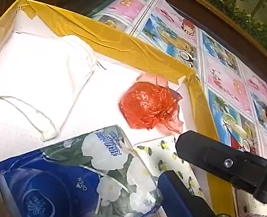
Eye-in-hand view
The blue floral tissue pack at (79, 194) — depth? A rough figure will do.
About 0.10 m

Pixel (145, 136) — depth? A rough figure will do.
About 0.23 m

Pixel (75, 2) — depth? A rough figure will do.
About 0.37 m

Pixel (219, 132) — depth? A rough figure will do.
About 0.33 m

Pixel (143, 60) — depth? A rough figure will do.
About 0.28 m

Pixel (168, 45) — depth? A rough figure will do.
About 0.43 m

